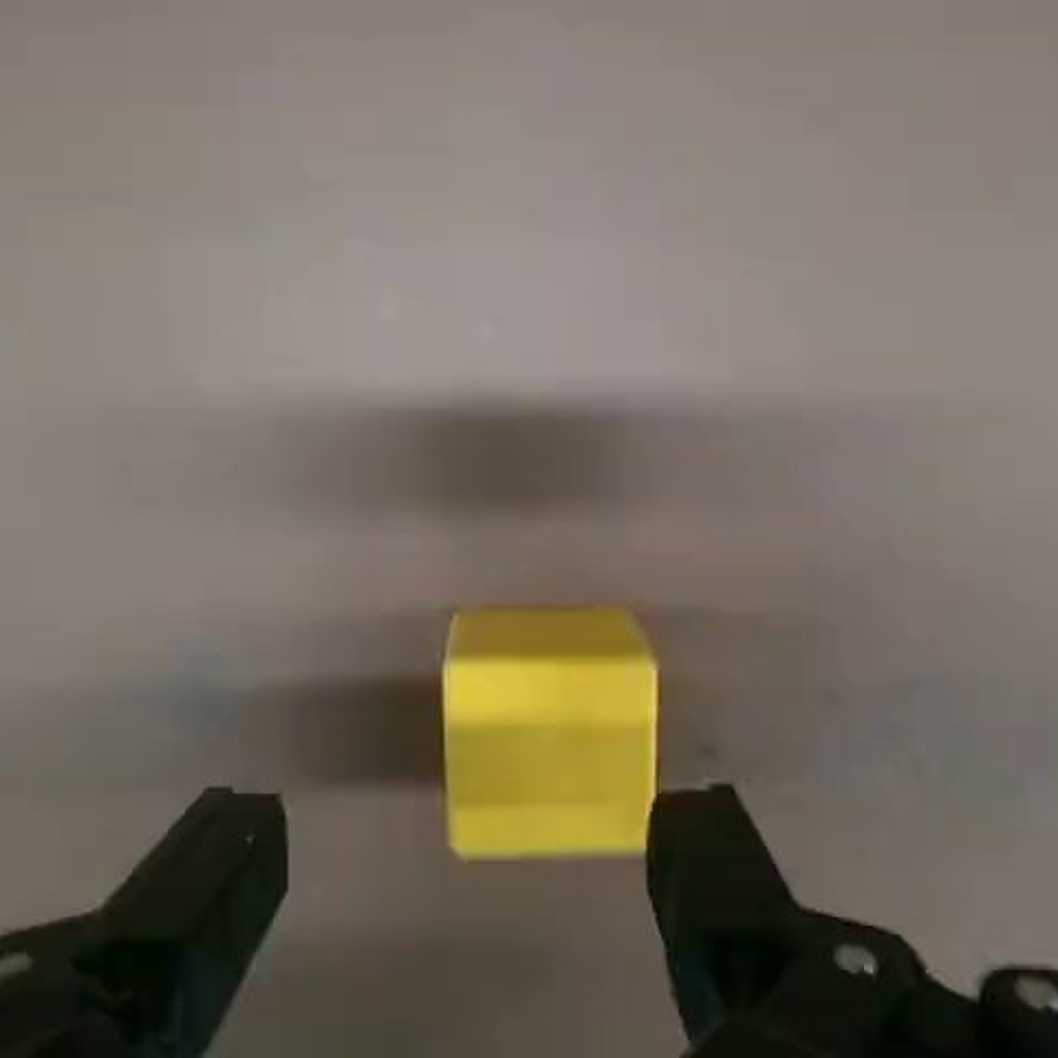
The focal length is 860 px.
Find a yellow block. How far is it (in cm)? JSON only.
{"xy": [552, 732], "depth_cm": 19.8}
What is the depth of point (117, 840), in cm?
25.1
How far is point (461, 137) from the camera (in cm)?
22.2
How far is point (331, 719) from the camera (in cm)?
24.7
